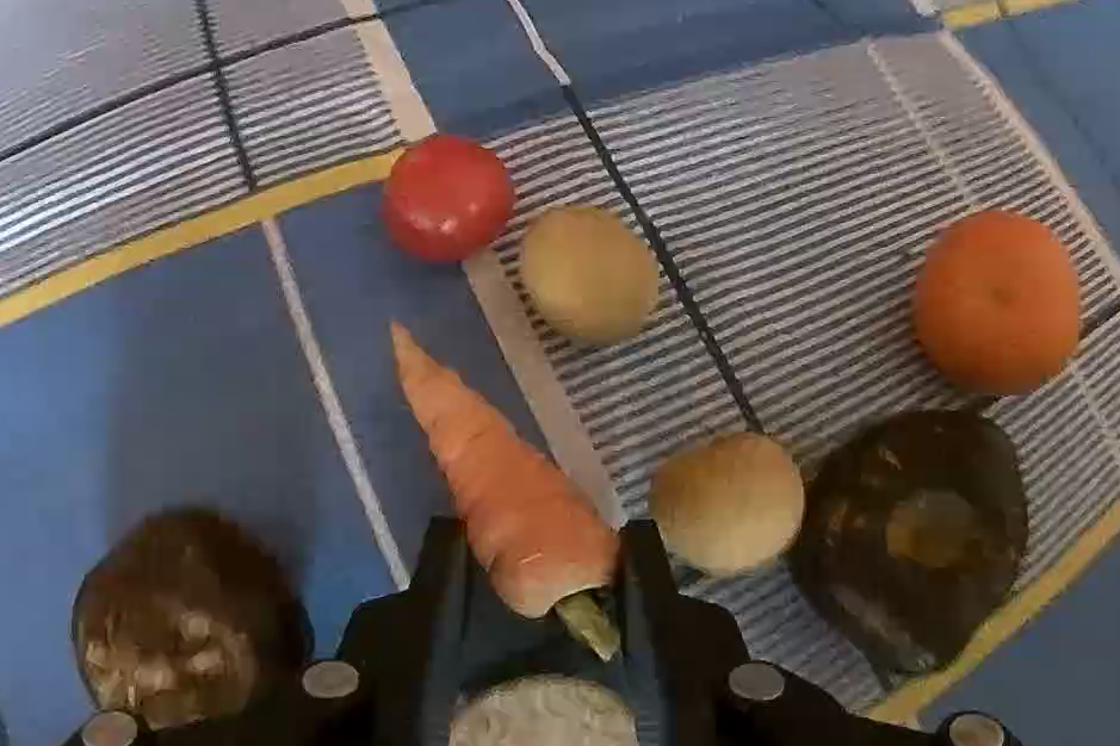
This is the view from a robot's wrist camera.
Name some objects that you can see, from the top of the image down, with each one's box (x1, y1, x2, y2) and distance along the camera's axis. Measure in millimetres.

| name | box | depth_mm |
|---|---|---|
| red cherry tomato | [383, 133, 514, 262] | 138 |
| small beige potato | [519, 205, 660, 344] | 138 |
| dark brown mushroom | [788, 410, 1027, 678] | 114 |
| small beige potato | [649, 433, 805, 574] | 119 |
| dark brown mushroom | [72, 508, 311, 729] | 101 |

